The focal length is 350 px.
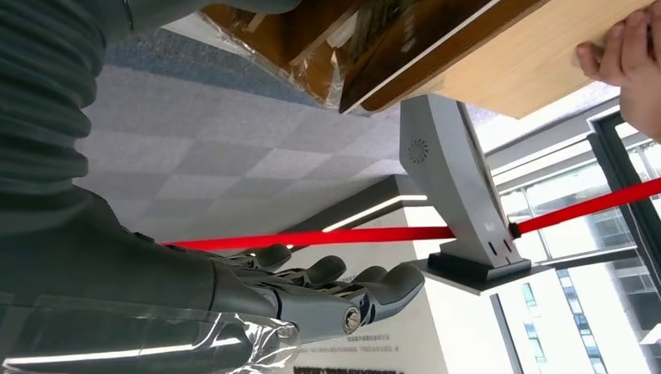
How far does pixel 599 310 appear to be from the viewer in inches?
130.01

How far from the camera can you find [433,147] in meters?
1.334

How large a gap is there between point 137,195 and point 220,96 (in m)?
1.326

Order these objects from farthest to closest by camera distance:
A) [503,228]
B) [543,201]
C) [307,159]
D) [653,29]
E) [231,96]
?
[543,201] > [307,159] > [231,96] > [503,228] > [653,29]

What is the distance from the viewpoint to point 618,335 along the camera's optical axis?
3.183 metres

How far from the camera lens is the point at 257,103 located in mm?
1794

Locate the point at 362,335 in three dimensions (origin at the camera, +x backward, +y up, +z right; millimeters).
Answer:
(-3637, -1543, 333)

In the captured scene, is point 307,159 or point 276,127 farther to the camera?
point 307,159

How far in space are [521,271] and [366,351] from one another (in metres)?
2.754

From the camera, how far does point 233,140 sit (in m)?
2.094

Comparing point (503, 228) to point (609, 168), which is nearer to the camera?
point (503, 228)

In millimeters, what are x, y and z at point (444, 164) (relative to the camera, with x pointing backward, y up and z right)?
(-1299, 81, 419)

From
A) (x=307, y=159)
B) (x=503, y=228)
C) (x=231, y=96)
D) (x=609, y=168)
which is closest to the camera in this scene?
(x=503, y=228)

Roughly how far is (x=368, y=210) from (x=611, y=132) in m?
2.357

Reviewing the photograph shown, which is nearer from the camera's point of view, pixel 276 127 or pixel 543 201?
pixel 276 127

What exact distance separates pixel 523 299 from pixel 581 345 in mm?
607

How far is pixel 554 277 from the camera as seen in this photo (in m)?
3.594

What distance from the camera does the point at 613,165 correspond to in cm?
316.8

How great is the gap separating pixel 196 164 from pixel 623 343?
3922mm

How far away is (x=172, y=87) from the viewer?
5.035 feet

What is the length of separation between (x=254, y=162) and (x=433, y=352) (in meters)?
2.234

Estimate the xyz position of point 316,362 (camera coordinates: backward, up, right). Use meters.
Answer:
(-4.123, -2.073, -0.170)

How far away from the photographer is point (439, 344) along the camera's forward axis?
118.47 inches
